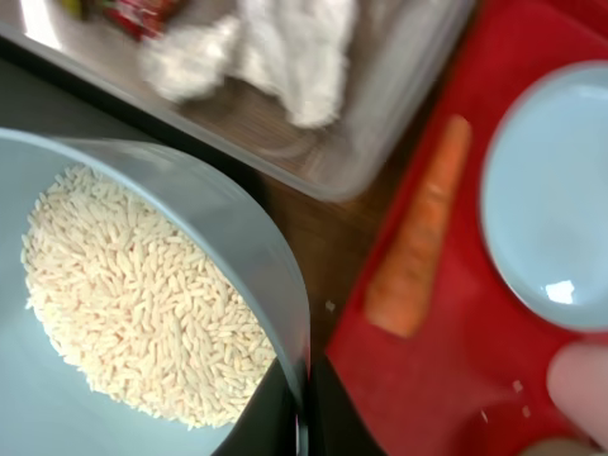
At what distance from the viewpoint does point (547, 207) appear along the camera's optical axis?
0.298 meters

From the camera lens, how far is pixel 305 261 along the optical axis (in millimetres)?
277

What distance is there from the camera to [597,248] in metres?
0.305

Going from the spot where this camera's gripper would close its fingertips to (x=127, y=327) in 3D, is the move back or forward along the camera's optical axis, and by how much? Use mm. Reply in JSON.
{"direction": "forward", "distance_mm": 31}

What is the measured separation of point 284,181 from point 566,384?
0.243 meters

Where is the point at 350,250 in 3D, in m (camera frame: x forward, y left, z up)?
(0.281, -0.032, -0.015)

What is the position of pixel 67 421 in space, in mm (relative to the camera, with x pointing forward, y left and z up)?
(127, 74, -60)

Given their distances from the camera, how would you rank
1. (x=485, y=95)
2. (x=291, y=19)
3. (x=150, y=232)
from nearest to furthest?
(x=150, y=232), (x=291, y=19), (x=485, y=95)

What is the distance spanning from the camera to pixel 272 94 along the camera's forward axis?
0.259m

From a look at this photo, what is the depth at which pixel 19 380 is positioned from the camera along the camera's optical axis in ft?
0.409

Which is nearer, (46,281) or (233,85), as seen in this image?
(46,281)

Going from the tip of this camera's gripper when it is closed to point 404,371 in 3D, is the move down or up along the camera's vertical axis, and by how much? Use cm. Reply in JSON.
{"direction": "down", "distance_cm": 6.8}

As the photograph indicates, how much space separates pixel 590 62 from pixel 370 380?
28.1 centimetres

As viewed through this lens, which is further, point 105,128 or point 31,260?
point 105,128

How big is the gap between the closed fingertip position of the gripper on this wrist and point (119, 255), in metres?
0.064

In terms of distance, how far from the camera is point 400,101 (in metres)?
0.180

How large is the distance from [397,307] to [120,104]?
0.210 meters

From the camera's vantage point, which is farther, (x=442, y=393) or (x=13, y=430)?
(x=442, y=393)

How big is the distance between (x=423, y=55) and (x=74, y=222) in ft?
0.502

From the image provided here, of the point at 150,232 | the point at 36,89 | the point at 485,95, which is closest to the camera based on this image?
the point at 150,232

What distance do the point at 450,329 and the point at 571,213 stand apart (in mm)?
126

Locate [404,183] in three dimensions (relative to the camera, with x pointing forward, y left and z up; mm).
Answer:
(274, -67, 30)

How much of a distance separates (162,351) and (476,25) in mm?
288

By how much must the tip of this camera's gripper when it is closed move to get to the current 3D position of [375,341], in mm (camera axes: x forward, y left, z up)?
(191, -51, -45)

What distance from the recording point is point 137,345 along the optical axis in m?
0.127

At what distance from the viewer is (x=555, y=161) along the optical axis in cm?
29.6

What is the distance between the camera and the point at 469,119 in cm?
28.6
